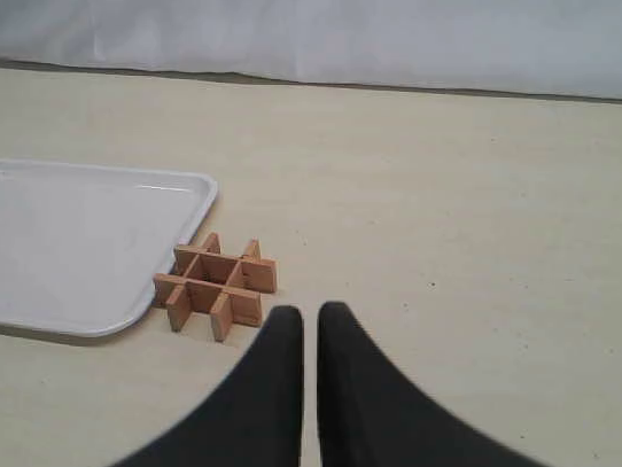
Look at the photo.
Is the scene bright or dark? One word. Bright
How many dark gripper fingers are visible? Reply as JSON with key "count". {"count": 2}
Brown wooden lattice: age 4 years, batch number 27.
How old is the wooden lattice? The wooden lattice is 4 years old.
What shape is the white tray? The white tray is rectangular with rounded corners.
Tell me how far it is between the puzzle near column 215, row 287 and the tray near column 48, row 238. 16.6 centimetres
Depth estimate for the tray near column 48, row 238, please. 43.8 centimetres
